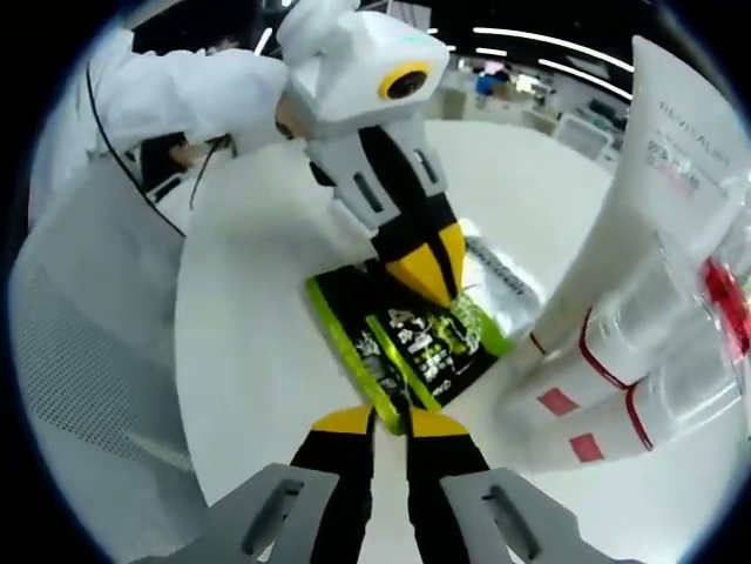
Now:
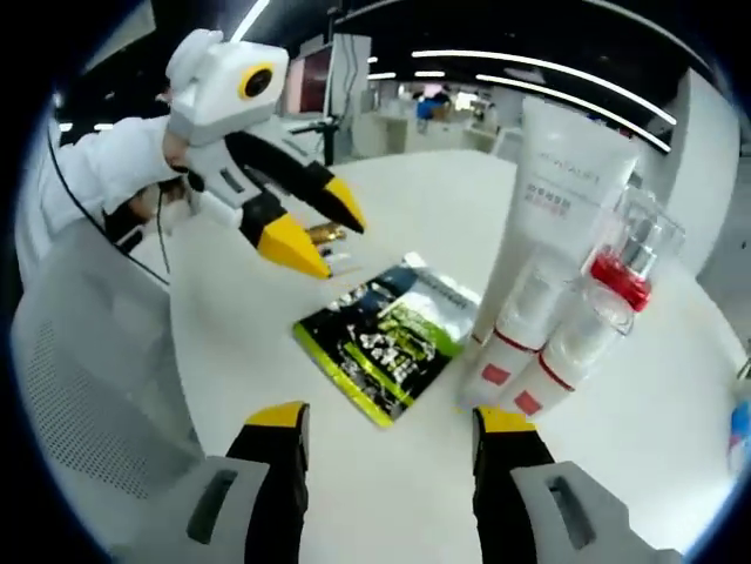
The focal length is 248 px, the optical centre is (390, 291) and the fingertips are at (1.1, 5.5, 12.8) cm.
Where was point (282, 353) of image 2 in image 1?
[286, 313]
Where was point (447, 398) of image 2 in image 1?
[481, 415]
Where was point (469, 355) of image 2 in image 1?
[521, 361]
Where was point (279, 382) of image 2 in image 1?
[278, 350]
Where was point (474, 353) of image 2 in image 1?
[529, 360]
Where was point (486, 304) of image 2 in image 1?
[561, 299]
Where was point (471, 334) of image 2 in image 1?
[529, 333]
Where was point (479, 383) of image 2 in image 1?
[530, 406]
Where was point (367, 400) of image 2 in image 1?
[382, 394]
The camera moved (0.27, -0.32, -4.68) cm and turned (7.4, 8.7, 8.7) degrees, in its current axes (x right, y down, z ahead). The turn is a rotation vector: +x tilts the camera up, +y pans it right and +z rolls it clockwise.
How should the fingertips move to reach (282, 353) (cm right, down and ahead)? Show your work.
Match in image 1: (286, 313)
Lens distortion: too large to triangulate
Depth by eye ≈ 19.1 cm
Right of the camera ≈ -9.2 cm
Down from the camera ≈ 5.2 cm
From the fingertips = (right, down, depth) − fingertips = (-9.2, 5.2, 19.1) − (1.1, 5.5, 12.8) = (-10.3, -0.3, 6.3) cm
Is that point where the fingertips would close? no
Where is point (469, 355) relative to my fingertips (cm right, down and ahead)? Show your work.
Match in image 1: (521, 361)
Lens distortion: too large to triangulate
Depth by eye ≈ 18.3 cm
Right of the camera ≈ 6.2 cm
Down from the camera ≈ 5.0 cm
From the fingertips = (right, down, depth) − fingertips = (6.2, 5.0, 18.3) − (1.1, 5.5, 12.8) = (5.1, -0.5, 5.5) cm
Is that point where the fingertips would close? no
